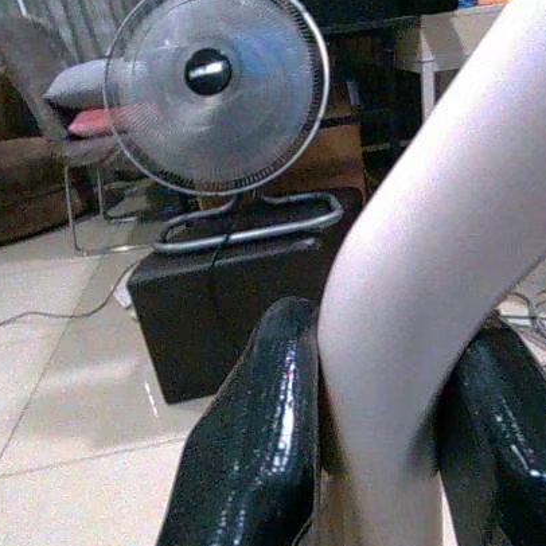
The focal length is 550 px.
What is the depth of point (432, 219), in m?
0.065
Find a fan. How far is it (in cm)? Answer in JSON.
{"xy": [217, 66], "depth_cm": 98.0}
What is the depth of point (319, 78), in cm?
99.6
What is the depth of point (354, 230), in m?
0.075
